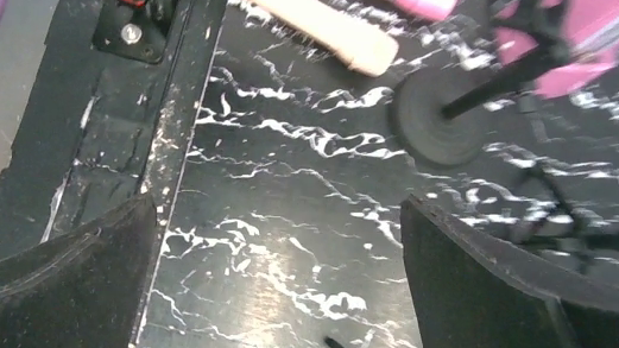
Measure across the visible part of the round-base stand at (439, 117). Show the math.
True size ≈ 11.0 cm
Edges: (418, 70), (460, 164)
Size in the image = √((460 - 418)² + (164 - 70)²) = 103 px
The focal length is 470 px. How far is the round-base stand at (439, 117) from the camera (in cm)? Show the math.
Depth = focal length × true size / size in the image = 470 × 11.0 / 103 = 50.2 cm
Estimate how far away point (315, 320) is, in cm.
44.1
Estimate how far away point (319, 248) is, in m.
0.457
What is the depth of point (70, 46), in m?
0.455
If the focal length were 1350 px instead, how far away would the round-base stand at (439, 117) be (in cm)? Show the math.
Depth = focal length × true size / size in the image = 1350 × 11.0 / 103 = 144.2 cm
